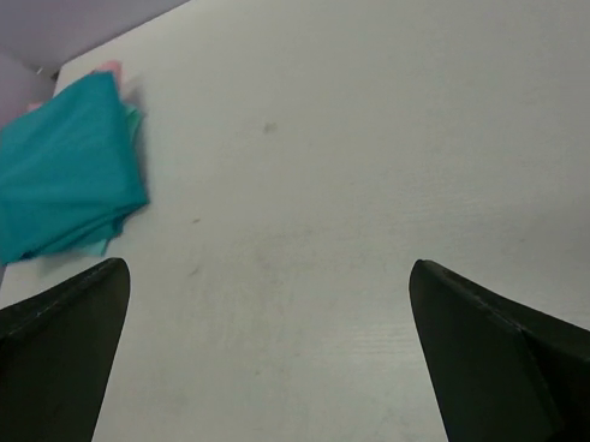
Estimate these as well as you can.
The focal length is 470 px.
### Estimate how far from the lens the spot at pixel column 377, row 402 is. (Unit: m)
0.353 m

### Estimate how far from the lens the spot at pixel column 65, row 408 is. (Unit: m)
0.104 m

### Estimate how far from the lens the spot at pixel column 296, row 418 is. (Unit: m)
0.382 m

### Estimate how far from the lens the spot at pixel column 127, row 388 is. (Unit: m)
0.489 m

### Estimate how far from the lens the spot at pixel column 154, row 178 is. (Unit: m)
0.575 m

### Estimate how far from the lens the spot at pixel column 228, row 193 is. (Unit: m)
0.499 m

